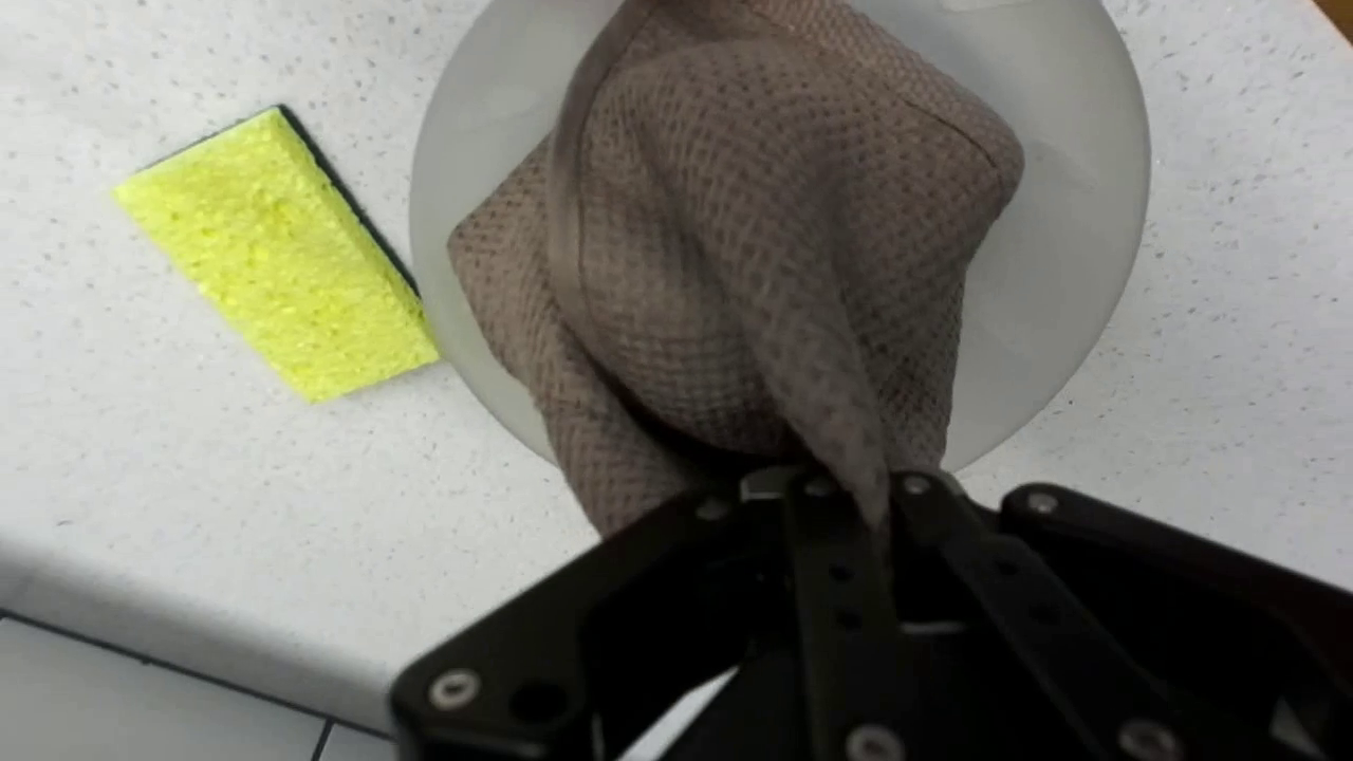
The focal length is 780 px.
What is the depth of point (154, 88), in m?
0.275
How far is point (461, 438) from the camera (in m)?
0.376
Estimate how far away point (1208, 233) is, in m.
0.303
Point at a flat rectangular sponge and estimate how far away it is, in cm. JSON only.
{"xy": [281, 259], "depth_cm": 29.7}
